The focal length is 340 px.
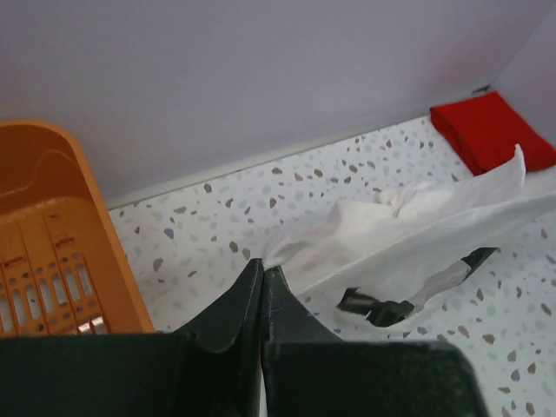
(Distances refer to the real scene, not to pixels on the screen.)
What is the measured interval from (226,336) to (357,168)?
0.61 m

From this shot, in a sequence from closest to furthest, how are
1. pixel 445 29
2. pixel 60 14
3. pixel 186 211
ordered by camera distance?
pixel 60 14 → pixel 186 211 → pixel 445 29

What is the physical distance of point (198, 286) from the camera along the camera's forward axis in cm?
49.4

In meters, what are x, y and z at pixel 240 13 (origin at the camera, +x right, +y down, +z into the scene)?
(-0.052, -0.238, 0.404)

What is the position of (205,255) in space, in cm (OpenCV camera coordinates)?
(-12.0, 6.8, 52.0)

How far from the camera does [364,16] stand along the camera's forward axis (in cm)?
49.1

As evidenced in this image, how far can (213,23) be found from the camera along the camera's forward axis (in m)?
0.40

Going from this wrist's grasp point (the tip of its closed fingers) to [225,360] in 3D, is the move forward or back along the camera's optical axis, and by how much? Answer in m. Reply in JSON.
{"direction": "back", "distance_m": 0.104}

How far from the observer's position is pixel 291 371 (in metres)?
0.03

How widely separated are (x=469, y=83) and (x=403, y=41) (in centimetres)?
33.2

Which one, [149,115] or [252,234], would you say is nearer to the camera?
[149,115]

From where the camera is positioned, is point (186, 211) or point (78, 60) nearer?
point (78, 60)

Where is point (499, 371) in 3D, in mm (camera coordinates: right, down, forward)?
(315, 234, 490)

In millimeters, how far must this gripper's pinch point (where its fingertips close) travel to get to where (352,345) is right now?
116

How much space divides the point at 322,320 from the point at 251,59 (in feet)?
1.25

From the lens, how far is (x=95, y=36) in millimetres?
352

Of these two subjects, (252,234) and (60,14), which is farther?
(252,234)

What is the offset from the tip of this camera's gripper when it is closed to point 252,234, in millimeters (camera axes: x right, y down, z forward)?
(-42, 12, 401)

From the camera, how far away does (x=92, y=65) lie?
376 millimetres

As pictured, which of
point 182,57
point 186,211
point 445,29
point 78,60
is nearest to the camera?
point 78,60

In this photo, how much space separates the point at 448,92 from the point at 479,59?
8.8cm

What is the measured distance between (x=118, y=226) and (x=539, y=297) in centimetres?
69.7

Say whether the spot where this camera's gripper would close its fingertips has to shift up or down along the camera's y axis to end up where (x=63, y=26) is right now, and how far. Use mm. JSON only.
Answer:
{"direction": "up", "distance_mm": 208}

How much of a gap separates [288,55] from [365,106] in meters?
0.25

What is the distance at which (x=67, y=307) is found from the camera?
43.9 cm

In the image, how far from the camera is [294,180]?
0.61 meters

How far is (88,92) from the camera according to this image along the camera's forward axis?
399 mm
